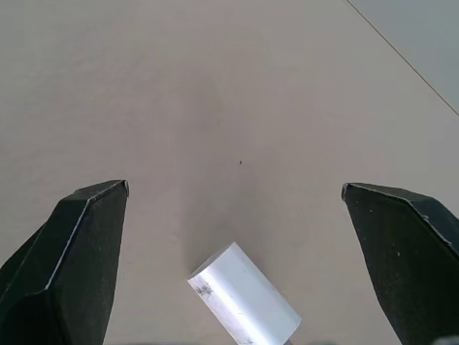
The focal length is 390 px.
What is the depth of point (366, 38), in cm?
34.7
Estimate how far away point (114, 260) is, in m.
0.090
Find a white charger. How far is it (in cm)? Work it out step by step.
Location: (245, 301)
Edge pixels: (227, 331), (276, 288)
Apparent size = √((276 - 227)² + (331 - 288)²) = 65 px
Actual size ≈ 3.0 cm
Depth = focal length × actual size / apparent size = 390 × 3.0 / 65 = 18.0 cm
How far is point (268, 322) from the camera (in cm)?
17.1
